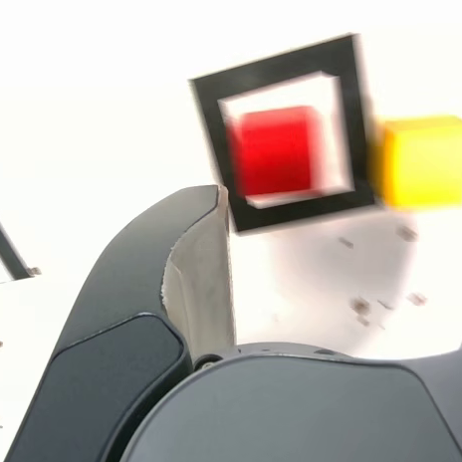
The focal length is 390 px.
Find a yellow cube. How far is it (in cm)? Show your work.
Position in the image: (421, 158)
Edge pixels: (423, 117), (423, 208)
Size in the image = 208 - 117 = 91 px
Real size ~ 4.8 cm
Distance = focal length * real size / size in the image = 390 * 4.8 / 91 = 20.6 cm
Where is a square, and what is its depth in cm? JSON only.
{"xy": [331, 57], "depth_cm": 20.9}
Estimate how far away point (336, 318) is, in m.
0.291
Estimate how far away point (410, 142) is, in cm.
18.6
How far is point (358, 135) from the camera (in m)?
0.227
